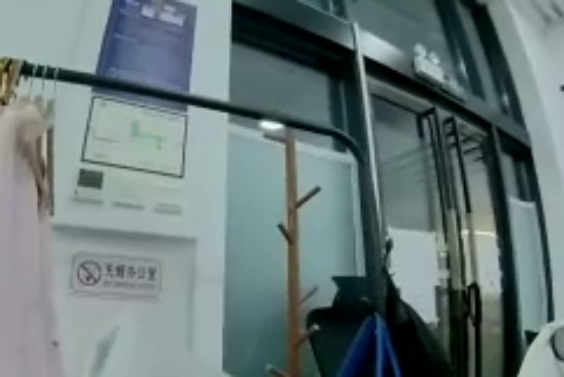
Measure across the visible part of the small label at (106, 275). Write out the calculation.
Physical size ~ 24.0 cm
Edge pixels: (74, 273), (160, 279)
Size in the image = sqrt((160 - 74)**2 + (279 - 273)**2) = 86 px
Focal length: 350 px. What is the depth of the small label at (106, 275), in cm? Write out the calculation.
Distance = focal length * physical size / size in the image = 350 * 24.0 / 86 = 97.7 cm
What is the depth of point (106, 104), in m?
0.990
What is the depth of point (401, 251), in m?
1.906
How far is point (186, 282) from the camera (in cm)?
102.3
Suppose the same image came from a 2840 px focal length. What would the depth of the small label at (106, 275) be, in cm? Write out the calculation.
Distance = focal length * physical size / size in the image = 2840 * 24.0 / 86 = 792.6 cm
